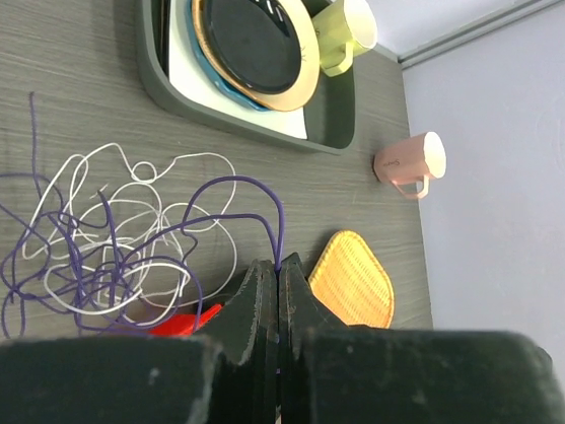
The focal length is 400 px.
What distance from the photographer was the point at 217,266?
18.96 inches

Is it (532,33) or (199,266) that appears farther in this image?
(532,33)

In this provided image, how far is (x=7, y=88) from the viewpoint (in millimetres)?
354

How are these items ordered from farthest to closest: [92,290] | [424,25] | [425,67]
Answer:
[425,67], [424,25], [92,290]

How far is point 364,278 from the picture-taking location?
0.658 metres

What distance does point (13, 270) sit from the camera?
337mm

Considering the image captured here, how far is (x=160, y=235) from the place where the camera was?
17.14 inches

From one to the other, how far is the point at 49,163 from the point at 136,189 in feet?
0.280

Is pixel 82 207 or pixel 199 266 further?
pixel 199 266

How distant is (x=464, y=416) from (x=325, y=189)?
24.48 inches

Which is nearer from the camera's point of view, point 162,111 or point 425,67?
point 162,111

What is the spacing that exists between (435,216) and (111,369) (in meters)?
0.918

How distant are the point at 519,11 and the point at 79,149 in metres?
0.823

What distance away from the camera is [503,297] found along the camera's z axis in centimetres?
77.6

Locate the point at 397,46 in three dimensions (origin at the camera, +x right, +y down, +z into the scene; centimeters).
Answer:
(25.6, -37.0, 89.0)

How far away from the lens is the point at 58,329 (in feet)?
1.159

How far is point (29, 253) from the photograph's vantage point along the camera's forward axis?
13.65 inches

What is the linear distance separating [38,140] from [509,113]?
2.644 feet

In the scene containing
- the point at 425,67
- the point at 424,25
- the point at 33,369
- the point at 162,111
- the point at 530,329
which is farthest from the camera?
the point at 425,67

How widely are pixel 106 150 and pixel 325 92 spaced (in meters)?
0.385

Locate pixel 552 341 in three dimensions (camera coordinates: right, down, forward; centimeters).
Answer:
(49.5, 23.7, 71.5)

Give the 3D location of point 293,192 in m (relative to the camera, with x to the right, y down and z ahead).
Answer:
(0.017, -0.029, 0.595)

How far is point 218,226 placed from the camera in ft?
1.612
